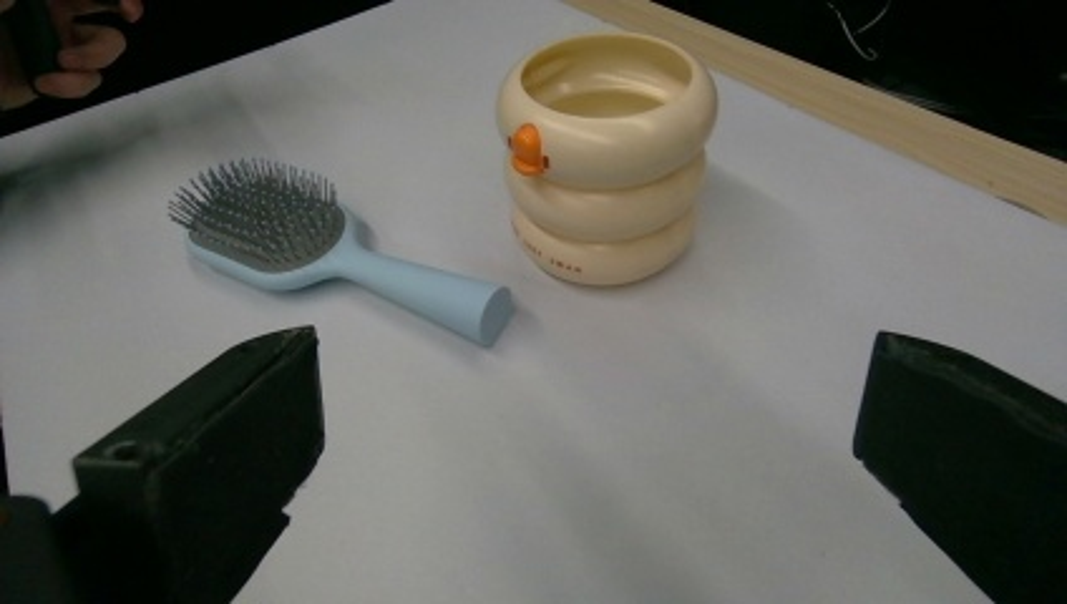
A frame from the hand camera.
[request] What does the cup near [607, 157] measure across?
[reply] 0.094 m
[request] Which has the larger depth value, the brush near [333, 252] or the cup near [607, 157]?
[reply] the brush
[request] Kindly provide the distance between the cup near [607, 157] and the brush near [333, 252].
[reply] 0.165 m
